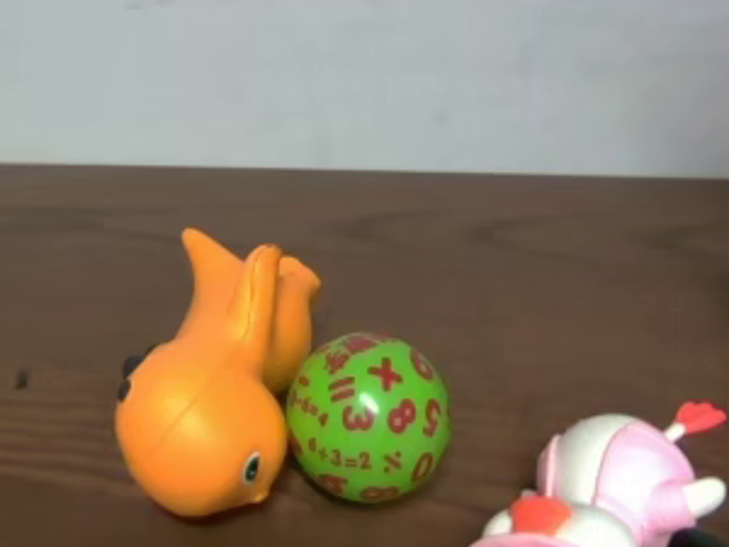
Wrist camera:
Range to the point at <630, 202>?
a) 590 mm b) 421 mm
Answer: a
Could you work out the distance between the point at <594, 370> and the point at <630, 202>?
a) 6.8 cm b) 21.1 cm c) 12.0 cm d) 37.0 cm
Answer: b
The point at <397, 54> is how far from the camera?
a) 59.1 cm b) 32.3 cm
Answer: a
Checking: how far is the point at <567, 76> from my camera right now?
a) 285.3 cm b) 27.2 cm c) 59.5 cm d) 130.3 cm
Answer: c
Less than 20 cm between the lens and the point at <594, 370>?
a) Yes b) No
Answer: b
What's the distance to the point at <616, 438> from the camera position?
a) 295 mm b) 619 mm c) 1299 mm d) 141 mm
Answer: a
